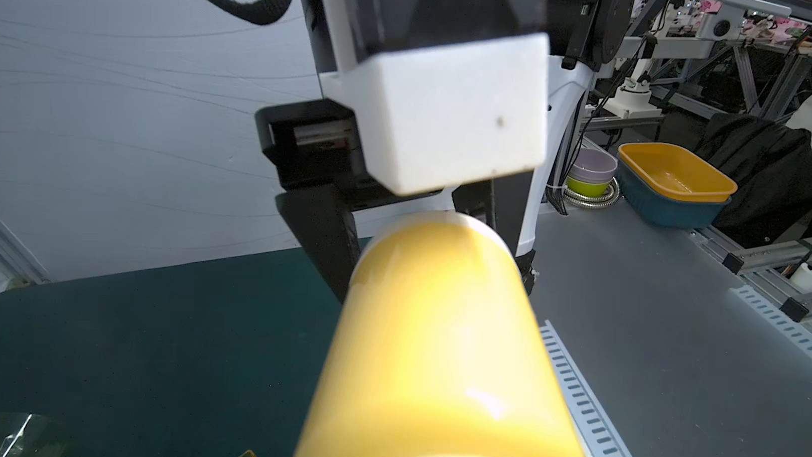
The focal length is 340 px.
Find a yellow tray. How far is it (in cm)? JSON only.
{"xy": [677, 173], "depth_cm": 80.5}
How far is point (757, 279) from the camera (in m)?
0.591
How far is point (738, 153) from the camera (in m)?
1.006
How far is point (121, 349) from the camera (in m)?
0.476
